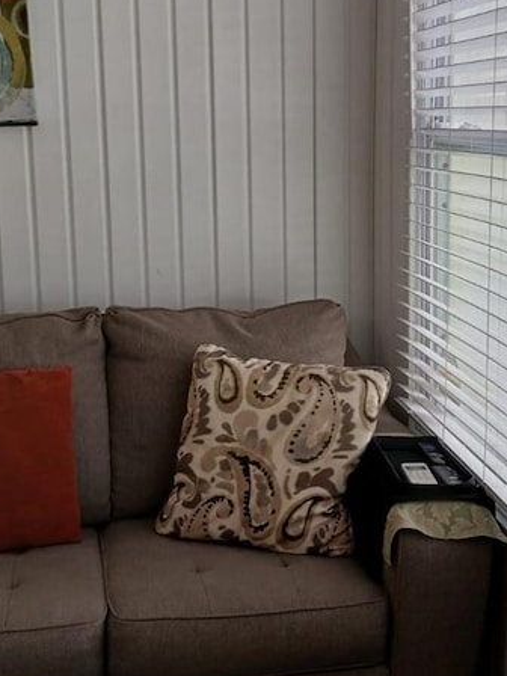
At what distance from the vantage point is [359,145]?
3.06 metres

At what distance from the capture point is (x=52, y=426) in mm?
2491

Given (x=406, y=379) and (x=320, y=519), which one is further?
(x=406, y=379)

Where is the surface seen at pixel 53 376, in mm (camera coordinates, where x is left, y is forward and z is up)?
(487, 2538, -92)

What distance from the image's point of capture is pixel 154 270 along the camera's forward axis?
3.01 m

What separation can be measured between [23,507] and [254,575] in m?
0.57

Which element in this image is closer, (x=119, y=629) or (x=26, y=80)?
(x=119, y=629)

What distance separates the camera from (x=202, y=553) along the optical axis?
7.94ft

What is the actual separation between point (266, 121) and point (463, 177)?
27.7 inches

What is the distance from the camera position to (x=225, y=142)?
298cm

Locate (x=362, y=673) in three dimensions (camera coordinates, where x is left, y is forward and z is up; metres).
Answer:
(-0.23, 2.22, -0.70)

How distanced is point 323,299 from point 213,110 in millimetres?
632

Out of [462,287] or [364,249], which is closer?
[462,287]

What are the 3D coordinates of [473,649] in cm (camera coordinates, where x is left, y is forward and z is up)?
(-47, 224, -66)

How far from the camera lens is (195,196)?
299cm

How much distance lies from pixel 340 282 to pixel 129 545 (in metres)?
1.08

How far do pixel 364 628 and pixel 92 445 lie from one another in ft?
2.73

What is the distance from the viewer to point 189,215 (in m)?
3.00

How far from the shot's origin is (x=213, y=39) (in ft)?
9.58

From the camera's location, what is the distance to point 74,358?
2651 millimetres

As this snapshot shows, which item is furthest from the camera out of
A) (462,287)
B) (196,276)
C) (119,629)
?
(196,276)

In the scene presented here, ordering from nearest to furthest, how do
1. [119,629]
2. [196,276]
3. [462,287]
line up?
1. [119,629]
2. [462,287]
3. [196,276]

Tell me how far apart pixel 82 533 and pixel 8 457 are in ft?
0.92
